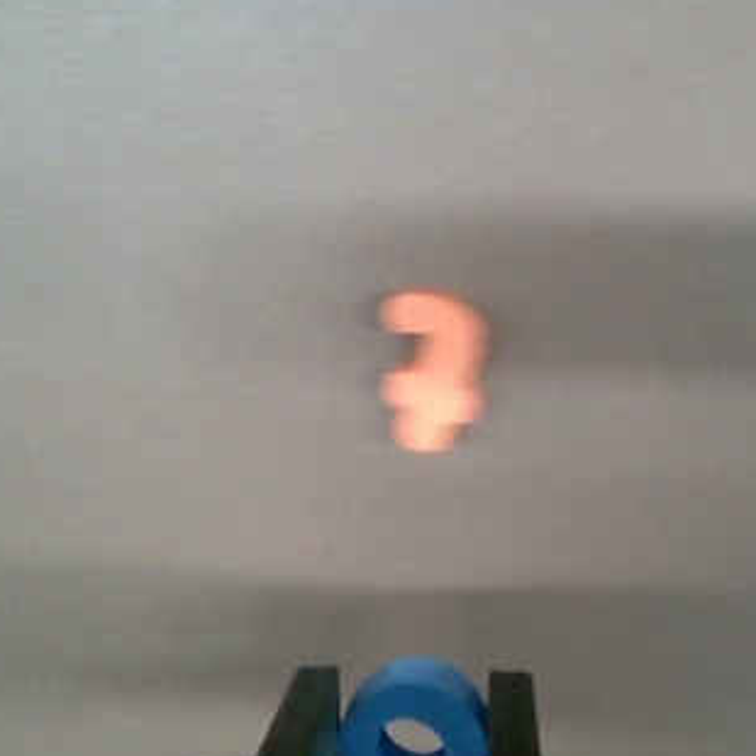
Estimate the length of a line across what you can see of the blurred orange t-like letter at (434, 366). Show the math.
Actual span ≈ 3.2 cm
Endpoints: (434, 291), (434, 452)
Span in the image = 452 − 291 = 161 px
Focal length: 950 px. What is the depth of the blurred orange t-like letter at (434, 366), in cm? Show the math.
Depth = focal length × actual span ÷ span in the image = 950 × 3.2 ÷ 161 = 18.9 cm
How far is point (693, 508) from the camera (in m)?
0.197
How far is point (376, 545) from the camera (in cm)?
20.0
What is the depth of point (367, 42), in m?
0.174
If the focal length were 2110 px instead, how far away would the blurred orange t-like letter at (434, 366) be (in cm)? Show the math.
Depth = focal length × actual span ÷ span in the image = 2110 × 3.2 ÷ 161 = 41.9 cm
